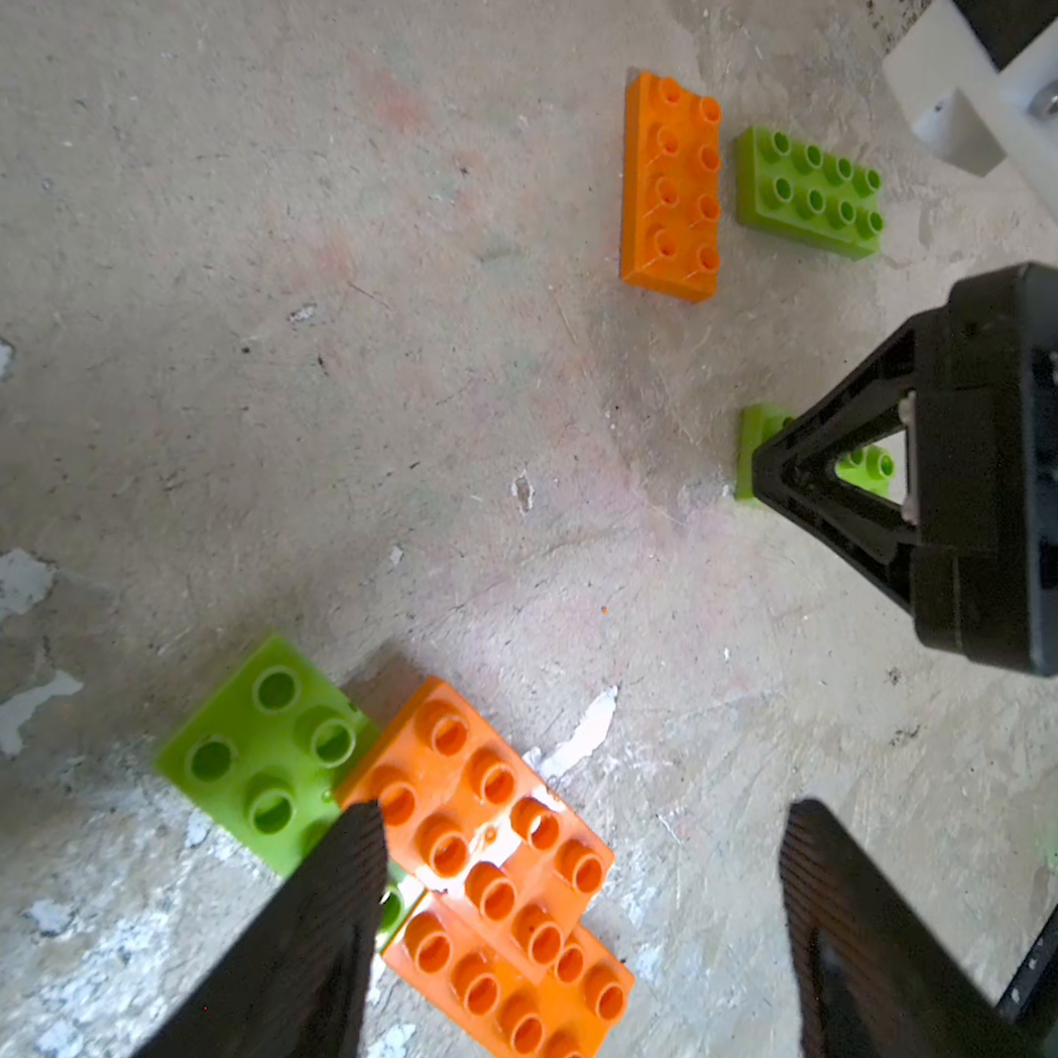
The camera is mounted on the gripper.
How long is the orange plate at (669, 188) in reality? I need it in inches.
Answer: 2.6 inches
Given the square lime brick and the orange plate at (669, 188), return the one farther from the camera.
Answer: The orange plate
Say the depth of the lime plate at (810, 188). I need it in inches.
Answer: 9.8 inches
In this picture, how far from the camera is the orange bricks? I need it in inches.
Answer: 6.1 inches
